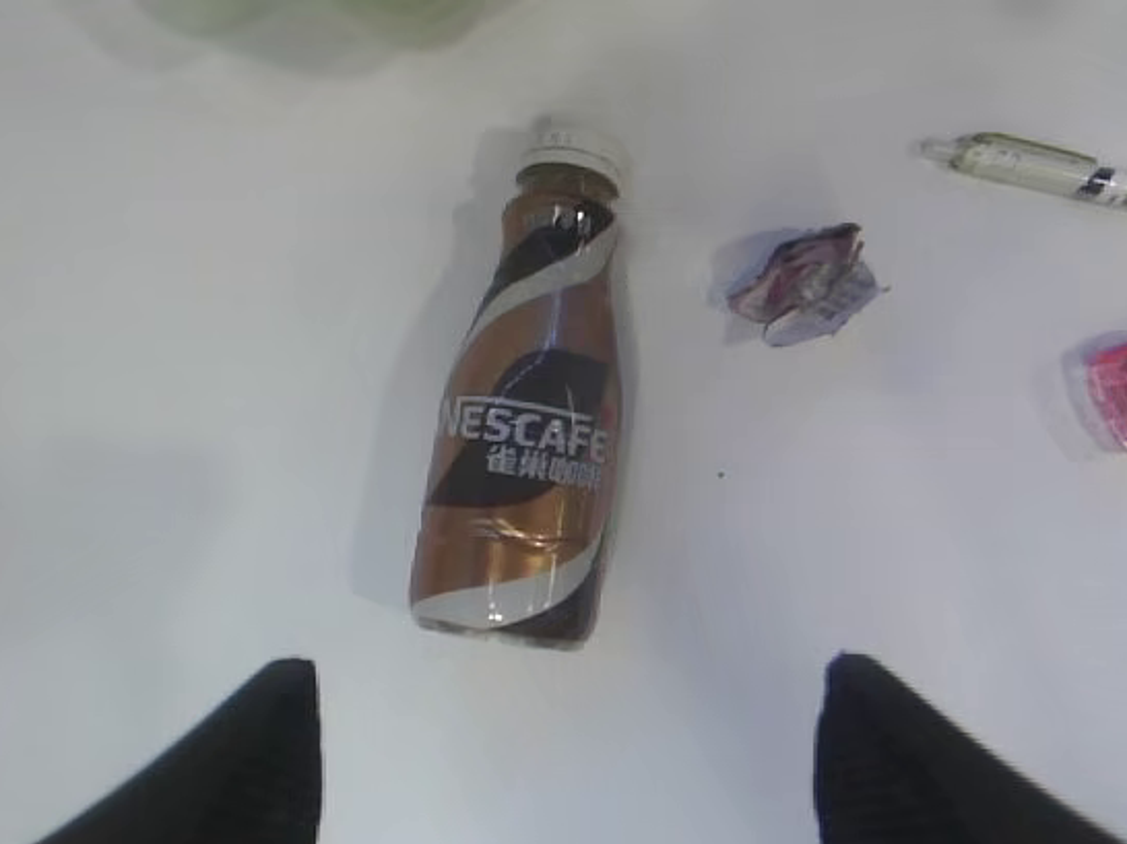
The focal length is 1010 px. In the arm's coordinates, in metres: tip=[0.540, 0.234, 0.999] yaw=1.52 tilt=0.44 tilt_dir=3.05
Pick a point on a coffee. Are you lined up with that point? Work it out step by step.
Coffee: pixel (527, 463)
Spot straight below the gripper: (551, 615)
Error right in the picture ≈ -0.007 m
Error up in the picture ≈ 0.043 m
Picture right, in the arm's axes = (cos(yaw), sin(yaw)) = (cos(1.52), sin(1.52)) = (0.051, 0.999)
Picture up, in the arm's axes = (-sin(yaw), cos(yaw)) = (-0.999, 0.051)
Move = error right × picture right + error up × picture up = -0.007 × (0.051, 0.999) + 0.043 × (-0.999, 0.051) = (-0.043, -0.005) m
Goal = tip + move = (0.540, 0.234) + (-0.043, -0.005) = (0.497, 0.229) m
Length of the move = √((-0.043)² + (-0.005)²) = 0.043 m
Lined up (within 0.02 m)? 0.043 ≥ 0.02, so no
